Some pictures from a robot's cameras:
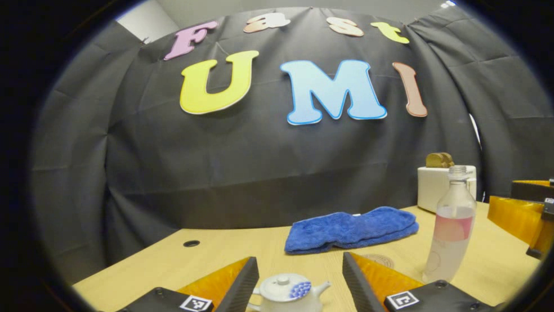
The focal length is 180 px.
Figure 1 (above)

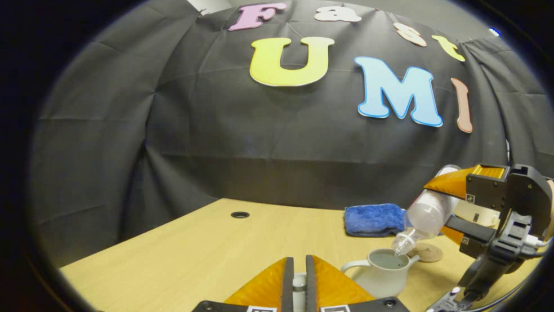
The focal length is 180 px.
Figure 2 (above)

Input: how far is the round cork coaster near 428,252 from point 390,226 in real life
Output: ~13.3 centimeters
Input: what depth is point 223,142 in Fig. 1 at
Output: ~61.9 centimeters
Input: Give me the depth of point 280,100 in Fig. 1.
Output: ~63.3 centimeters
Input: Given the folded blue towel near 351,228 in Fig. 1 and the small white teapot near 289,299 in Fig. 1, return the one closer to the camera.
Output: the small white teapot
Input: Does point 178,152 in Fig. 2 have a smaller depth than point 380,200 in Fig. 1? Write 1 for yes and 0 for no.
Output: 0
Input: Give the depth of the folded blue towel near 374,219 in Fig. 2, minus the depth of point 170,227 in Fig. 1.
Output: -21.7 centimeters
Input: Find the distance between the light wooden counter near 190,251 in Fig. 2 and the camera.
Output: ~26.6 centimeters
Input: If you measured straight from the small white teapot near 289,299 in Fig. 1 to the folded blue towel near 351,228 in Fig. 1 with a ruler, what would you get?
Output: ~32.0 centimeters
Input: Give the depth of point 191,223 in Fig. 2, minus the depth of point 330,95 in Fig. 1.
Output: -21.0 centimeters
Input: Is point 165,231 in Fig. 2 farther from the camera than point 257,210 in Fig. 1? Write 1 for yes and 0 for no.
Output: 0
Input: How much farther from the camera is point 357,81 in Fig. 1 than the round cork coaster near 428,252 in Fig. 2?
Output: 38.6 centimeters
